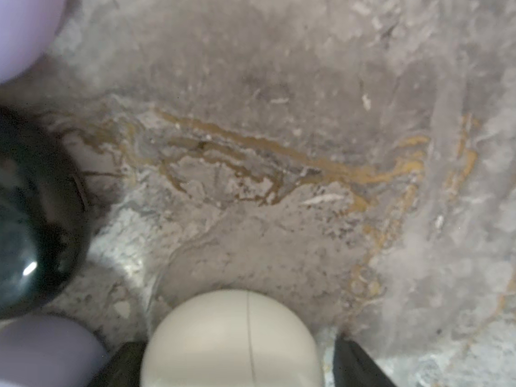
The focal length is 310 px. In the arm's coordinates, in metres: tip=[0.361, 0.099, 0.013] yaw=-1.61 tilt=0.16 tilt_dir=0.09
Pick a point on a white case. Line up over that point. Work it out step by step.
White case: at (233, 382)
Spot straight below the gripper: (245, 357)
Offset right in the image ≈ -0.003 m
Offset up in the image ≈ 0.013 m, after correcting for the viewing angle (in raw pixels, the point is below the landing spot)
Image right, in the arm's axes = (cos(yaw), sin(yaw)) = (cos(-1.61), sin(-1.61)) = (-0.039, -0.999)
Image up, in the arm's axes = (-sin(yaw), cos(yaw)) = (0.999, -0.039)
Move = offset right × image right + offset up × image up = -0.003 × (-0.039, -0.999) + 0.013 × (0.999, -0.039) = (0.013, 0.002) m
Goal = tip + move = (0.361, 0.099) + (0.013, 0.002) = (0.374, 0.101) m
Distance to move = √(0.013² + 0.002²) = 0.013 m
Lined up to begin with (within 0.02 m)? 0.013 < 0.02, so yes
